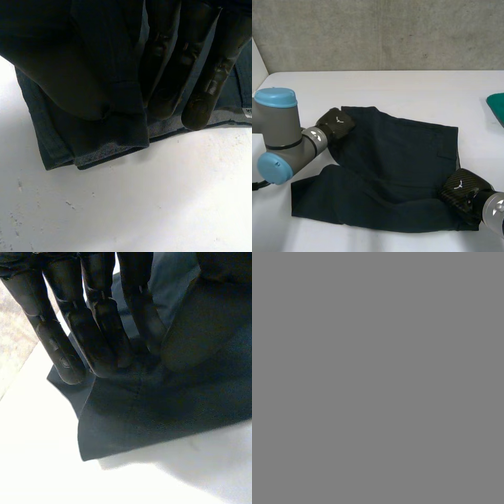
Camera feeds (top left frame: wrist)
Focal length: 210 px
### how far is the surface at (216,213) from the surface at (240,194) in real life
Approximately 1.5 inches.

### Tell me the distance between the camera and the surface at (132,224).
Approximately 5.7 inches.

### Find the distance between the surface at (153,174) and the camera.
Approximately 6.4 inches.

### Need depth of the surface at (157,143) from the camera.
Approximately 6.8 inches.

